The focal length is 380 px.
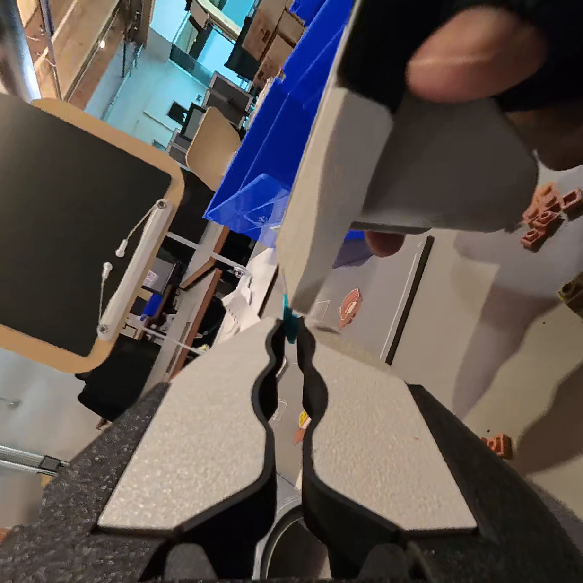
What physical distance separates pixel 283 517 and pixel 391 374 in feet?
0.433

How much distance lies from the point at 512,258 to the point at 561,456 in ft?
0.317

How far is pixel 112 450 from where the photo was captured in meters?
0.072

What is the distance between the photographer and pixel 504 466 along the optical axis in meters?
0.069

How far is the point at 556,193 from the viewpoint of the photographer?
183 mm

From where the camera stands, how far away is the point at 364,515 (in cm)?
5.9

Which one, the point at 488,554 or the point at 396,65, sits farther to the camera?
the point at 396,65

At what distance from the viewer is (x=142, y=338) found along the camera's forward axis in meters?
4.082

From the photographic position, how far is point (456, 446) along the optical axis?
73 mm

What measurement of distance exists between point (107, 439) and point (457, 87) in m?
0.104

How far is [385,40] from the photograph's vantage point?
0.284 feet

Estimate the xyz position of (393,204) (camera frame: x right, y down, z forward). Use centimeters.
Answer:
(2.6, -2.0, 10.1)

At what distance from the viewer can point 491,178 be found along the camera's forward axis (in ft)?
0.336

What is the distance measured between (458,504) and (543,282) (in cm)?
13.7

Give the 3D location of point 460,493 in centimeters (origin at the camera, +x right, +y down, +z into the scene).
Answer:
(3.1, 3.7, 6.3)

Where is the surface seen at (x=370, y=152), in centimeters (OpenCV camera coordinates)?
(1.8, -3.0, 9.3)

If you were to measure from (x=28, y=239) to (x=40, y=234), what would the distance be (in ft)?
0.056

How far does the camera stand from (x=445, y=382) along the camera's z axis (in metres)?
0.182
